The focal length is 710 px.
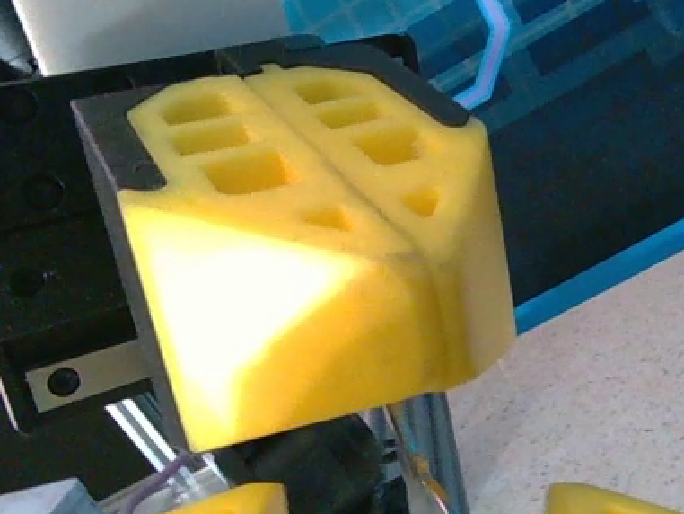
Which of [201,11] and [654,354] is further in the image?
[654,354]

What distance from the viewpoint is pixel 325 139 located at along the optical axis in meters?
0.095

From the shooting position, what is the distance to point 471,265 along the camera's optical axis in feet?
0.253

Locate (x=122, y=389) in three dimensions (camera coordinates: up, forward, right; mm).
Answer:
(-27, 148, -45)

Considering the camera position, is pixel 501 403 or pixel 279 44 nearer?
pixel 279 44

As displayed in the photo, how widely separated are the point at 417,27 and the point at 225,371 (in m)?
0.628

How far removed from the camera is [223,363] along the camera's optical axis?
0.270 feet

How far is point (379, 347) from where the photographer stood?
2.90 inches

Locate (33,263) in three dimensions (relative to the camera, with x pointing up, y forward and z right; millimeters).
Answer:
(-1, 130, -55)

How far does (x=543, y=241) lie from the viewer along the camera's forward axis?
28.37 inches

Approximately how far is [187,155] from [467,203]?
0.120ft

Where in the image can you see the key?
(435, 496)

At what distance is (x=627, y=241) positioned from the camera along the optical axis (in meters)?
0.716

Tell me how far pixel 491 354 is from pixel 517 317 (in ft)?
2.144

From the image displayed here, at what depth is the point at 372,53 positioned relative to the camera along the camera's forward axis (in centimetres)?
12.5

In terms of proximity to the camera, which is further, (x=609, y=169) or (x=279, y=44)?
(x=609, y=169)

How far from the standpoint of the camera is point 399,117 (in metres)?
0.101

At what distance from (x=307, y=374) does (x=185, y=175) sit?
0.095 ft
